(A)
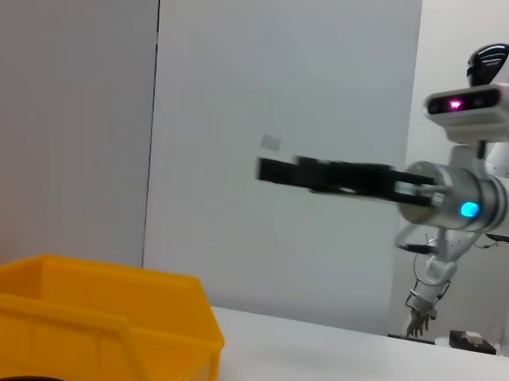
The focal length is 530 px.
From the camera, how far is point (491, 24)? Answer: approx. 96.1 inches
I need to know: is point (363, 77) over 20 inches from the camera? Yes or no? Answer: yes
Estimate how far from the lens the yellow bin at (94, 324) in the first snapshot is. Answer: approx. 16.4 inches
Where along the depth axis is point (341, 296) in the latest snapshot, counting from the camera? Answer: approx. 32.6 inches
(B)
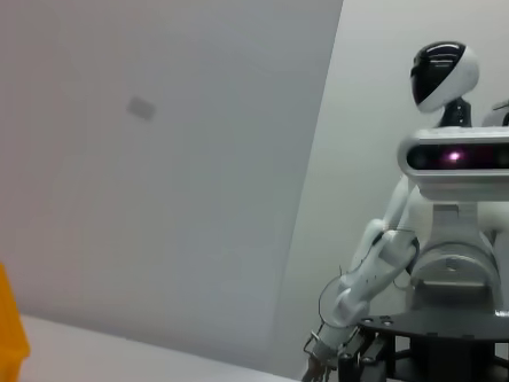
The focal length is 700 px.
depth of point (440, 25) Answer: approx. 102.1 inches
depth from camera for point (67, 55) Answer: approx. 32.3 inches
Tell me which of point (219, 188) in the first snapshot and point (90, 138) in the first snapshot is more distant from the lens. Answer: point (219, 188) in the first snapshot
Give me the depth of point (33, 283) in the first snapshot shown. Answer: approx. 22.4 inches
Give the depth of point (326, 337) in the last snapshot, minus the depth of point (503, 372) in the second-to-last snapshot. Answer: 53.4 inches
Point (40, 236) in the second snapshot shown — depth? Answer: approx. 32.9 inches
